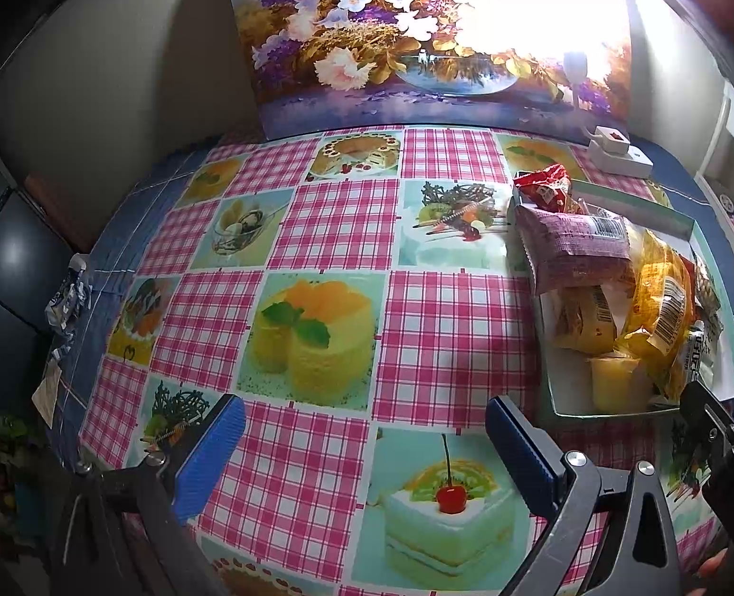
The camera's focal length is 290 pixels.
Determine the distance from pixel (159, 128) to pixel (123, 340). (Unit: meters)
About 0.570 meters.
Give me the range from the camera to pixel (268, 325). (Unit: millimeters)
About 244 millimeters.
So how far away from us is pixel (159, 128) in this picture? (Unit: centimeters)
About 49.8 centimeters.
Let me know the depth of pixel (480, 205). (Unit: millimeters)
About 269 millimeters.
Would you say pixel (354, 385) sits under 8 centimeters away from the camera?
No.
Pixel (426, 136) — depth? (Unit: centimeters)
About 34.8 centimeters.
